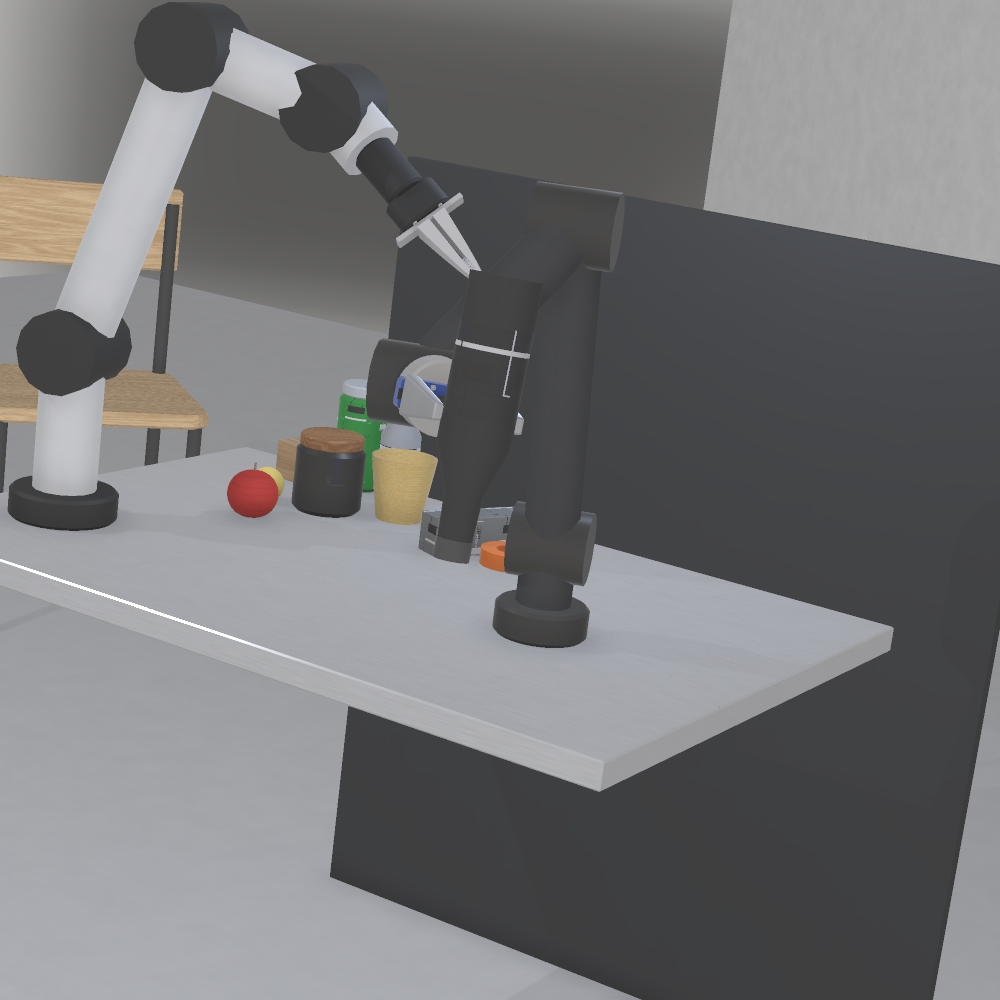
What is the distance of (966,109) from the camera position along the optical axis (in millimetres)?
6173

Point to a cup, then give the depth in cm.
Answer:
(401, 484), 273.3 cm

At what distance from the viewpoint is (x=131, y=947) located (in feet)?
10.462

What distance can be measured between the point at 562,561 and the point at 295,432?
4.218m

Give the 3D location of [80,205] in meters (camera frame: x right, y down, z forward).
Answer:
(-0.865, -0.608, 4.655)

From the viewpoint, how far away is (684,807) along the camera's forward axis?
10.292ft

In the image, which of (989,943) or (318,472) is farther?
(989,943)

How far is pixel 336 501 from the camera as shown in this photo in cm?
273.6

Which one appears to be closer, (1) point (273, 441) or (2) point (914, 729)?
(2) point (914, 729)

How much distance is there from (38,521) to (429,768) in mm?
996

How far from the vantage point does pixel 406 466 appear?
8.936 ft

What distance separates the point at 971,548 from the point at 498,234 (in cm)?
80.5

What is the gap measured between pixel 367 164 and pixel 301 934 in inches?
51.68

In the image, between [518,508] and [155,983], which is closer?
[518,508]

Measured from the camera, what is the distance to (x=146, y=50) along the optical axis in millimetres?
2411

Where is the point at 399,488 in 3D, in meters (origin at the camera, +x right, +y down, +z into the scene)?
(-0.122, -0.014, 2.735)

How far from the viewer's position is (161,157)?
2.457m

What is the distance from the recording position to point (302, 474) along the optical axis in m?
2.739
